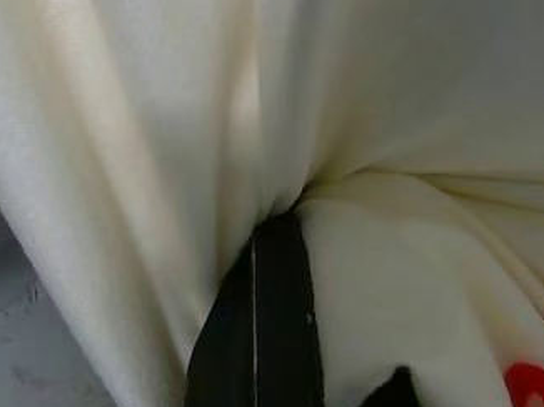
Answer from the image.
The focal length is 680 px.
### How far is point (279, 286) from where the picture was taken?
7.9 centimetres.

### Distance of point (152, 29) from the lens?
7.5 centimetres.

### Under 3.6 centimetres from the camera, the fabric @ (282, 152)?
No.

### From this vantage point, how far off is point (461, 221)?
9.0 centimetres.

